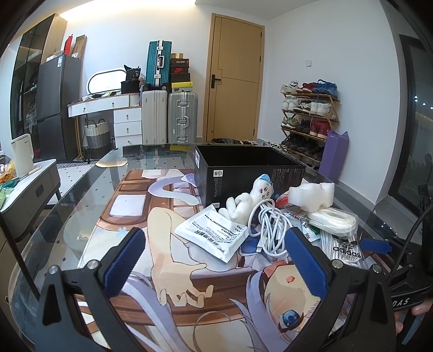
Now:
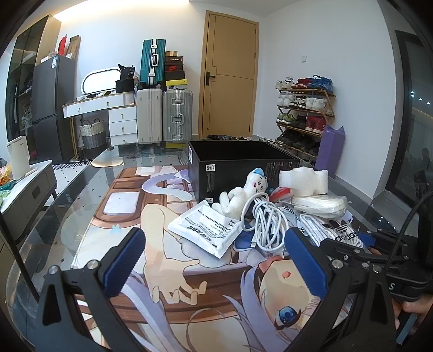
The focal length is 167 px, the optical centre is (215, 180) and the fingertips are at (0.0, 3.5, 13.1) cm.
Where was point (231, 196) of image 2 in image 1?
[238, 201]
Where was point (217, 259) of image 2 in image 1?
[224, 264]
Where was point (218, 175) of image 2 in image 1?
[225, 181]
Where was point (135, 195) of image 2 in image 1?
[141, 198]
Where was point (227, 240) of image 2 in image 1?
[234, 245]
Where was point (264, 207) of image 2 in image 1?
[270, 213]
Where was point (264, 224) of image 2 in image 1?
[269, 229]
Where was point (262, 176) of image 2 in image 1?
[268, 182]
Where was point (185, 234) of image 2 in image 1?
[192, 238]
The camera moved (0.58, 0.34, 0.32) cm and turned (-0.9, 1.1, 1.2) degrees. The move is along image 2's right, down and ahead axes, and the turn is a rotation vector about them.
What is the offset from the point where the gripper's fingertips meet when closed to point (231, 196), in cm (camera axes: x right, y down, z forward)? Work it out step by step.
Match in image 1: (238, 201)
Lens distortion: small
Corrected for the turn = (238, 201) rotated by (0.9, -1.1, -1.2) degrees = (235, 198)
Disparity in x = 235 - 231 = 4 px, too small to triangulate
Depth ~ 21.9 cm
Right of the camera = (x - centre x) * depth / focal length = (231 - 215) * 21.9 / 167 = 2.1 cm
Down from the camera = (y - centre y) * depth / focal length = (196 - 180) * 21.9 / 167 = 2.1 cm
Offset = (right, down, depth) - fingertips = (2.1, 2.1, 21.9) - (0.0, 3.5, 13.1) = (2.1, -1.4, 8.8) cm
If I closed now, would that point be between the fingertips? no
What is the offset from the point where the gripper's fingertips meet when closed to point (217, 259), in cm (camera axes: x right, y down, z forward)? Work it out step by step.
Match in image 1: (224, 264)
Lens distortion: small
Corrected for the turn = (224, 264) rotated by (0.9, -1.1, -1.2) degrees = (222, 260)
Disparity in x = 222 - 217 = 5 px, too small to triangulate
Depth ~ 16.3 cm
Right of the camera ~ 0.3 cm
Down from the camera ~ 8.5 cm
Offset = (right, down, depth) - fingertips = (0.3, 8.5, 16.3) - (0.0, 3.5, 13.1) = (0.3, 5.0, 3.2) cm
If I closed now, would that point be between the fingertips? no
